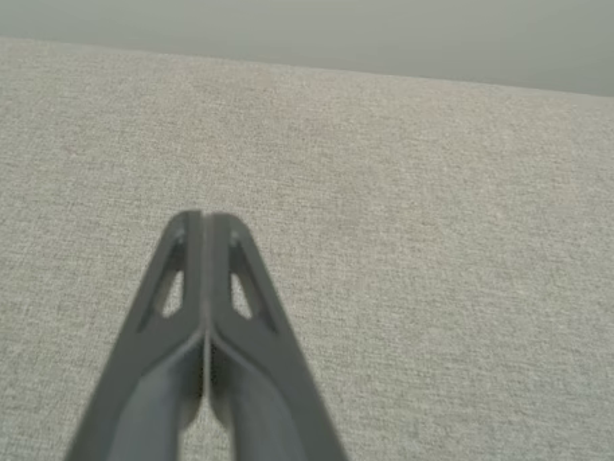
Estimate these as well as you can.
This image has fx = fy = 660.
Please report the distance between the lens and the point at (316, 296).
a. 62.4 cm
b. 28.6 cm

b

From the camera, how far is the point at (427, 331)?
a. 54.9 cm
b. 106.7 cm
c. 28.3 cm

c

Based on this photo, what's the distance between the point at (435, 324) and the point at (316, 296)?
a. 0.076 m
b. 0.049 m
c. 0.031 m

b

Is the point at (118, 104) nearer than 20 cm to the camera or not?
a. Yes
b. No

b

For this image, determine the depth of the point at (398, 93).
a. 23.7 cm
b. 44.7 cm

b

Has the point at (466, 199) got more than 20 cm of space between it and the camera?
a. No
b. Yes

b

